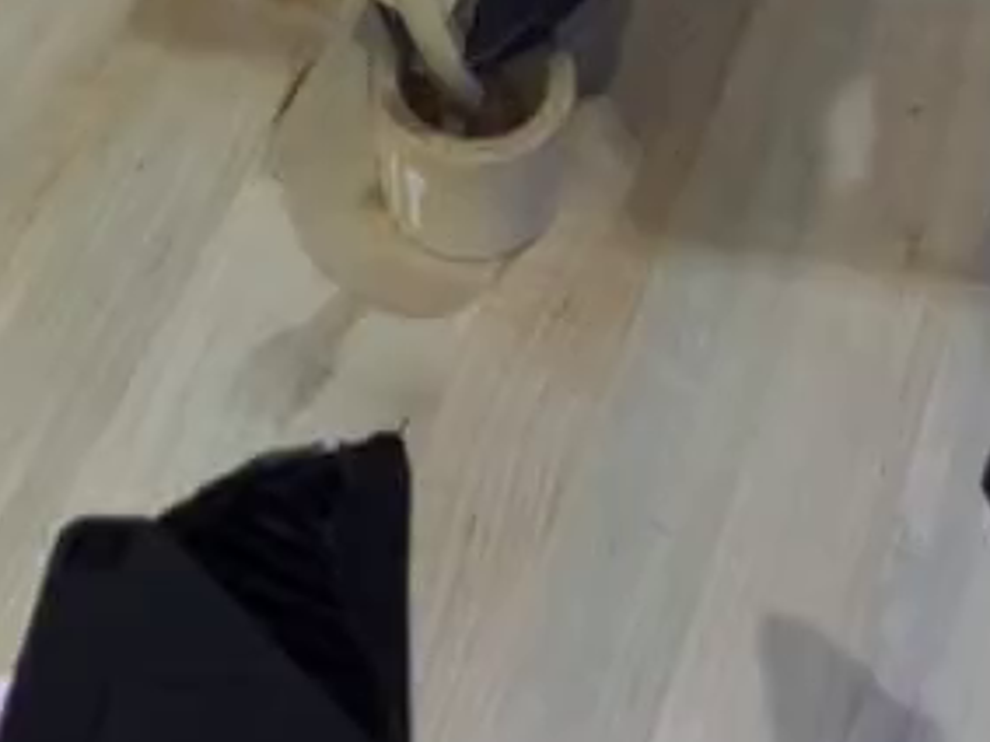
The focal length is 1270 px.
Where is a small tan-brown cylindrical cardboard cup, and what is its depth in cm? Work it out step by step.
Position in the image: (474, 183)
Edges: (380, 168), (565, 153)
Size in the image = sqrt((565 - 380)^2 + (168 - 153)^2) = 186 px
Actual size: about 5.5 cm
Distance = focal length * actual size / size in the image = 1270 * 5.5 / 186 = 37.6 cm
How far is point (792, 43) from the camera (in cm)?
44.1
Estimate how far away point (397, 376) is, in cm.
39.2
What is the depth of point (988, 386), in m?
0.387
